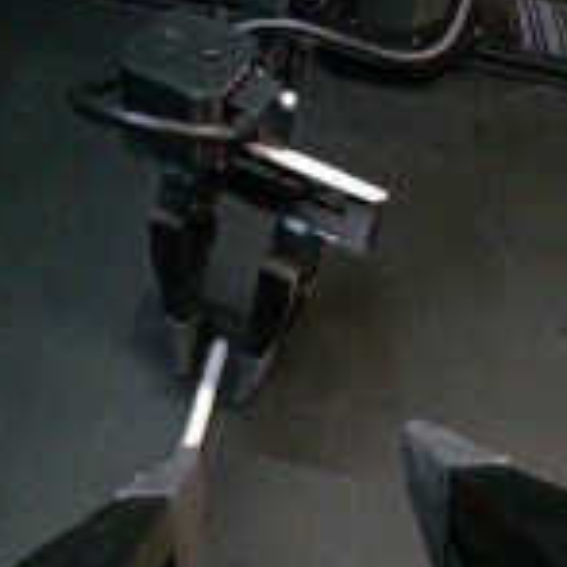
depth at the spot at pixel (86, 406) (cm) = 36.8
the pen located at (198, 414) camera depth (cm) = 36.6
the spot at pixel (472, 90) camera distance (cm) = 61.9
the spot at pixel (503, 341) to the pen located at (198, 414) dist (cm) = 22.1
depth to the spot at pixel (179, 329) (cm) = 36.7
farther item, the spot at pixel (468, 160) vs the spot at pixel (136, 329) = spot at pixel (468, 160)
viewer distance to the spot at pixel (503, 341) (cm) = 43.0
